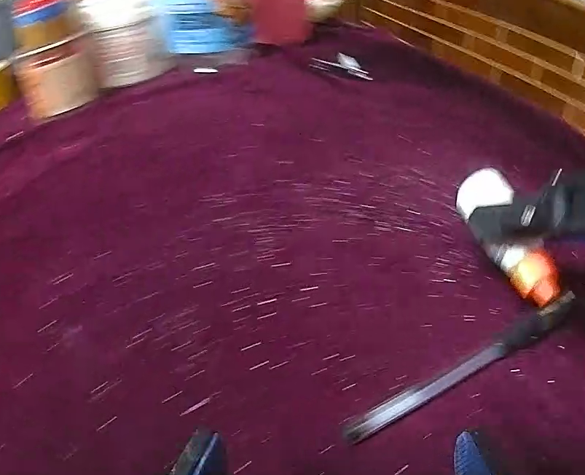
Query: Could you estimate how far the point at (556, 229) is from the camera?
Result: Approximately 12.3 cm
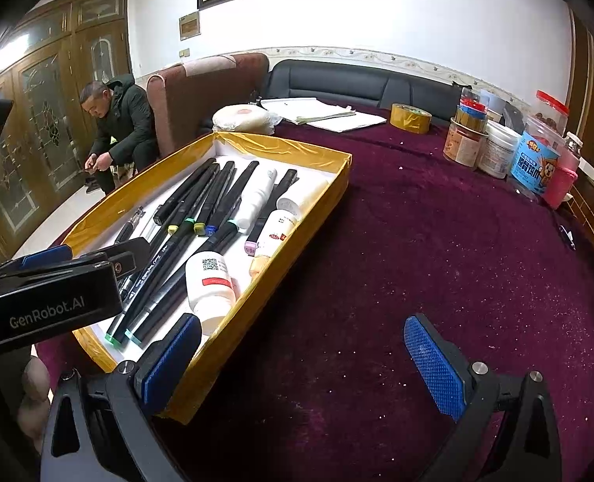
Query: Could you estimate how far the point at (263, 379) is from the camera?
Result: Approximately 13.9 cm
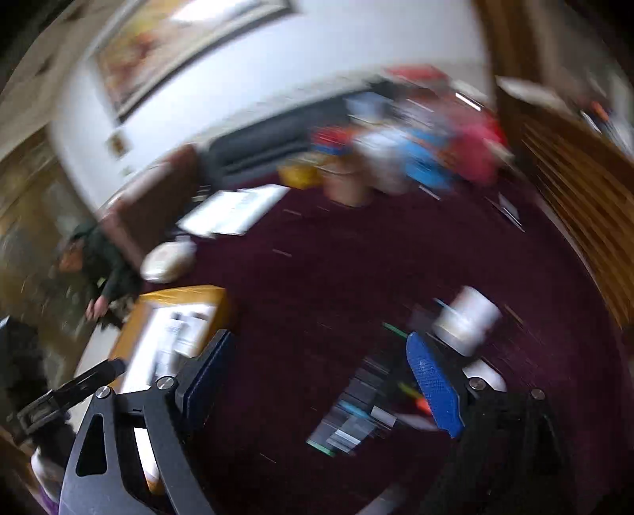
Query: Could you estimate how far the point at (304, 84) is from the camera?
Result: Approximately 128.6 cm
